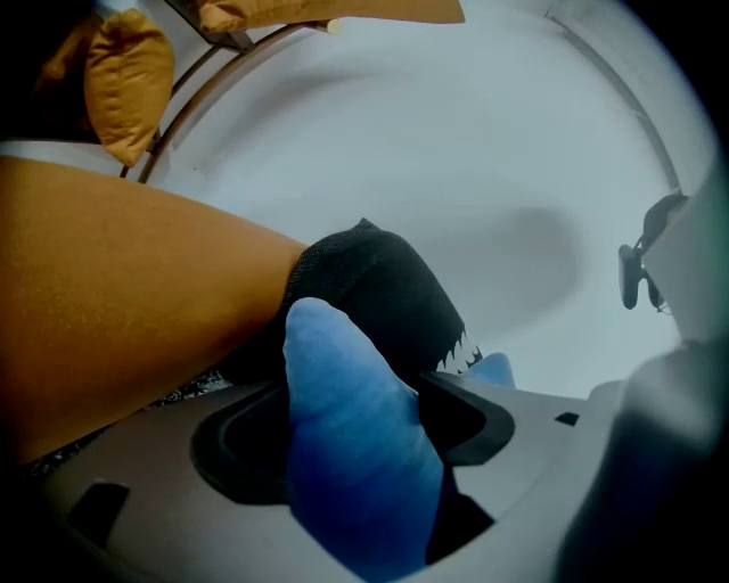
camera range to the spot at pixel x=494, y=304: 259 mm
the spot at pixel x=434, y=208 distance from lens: 277 mm
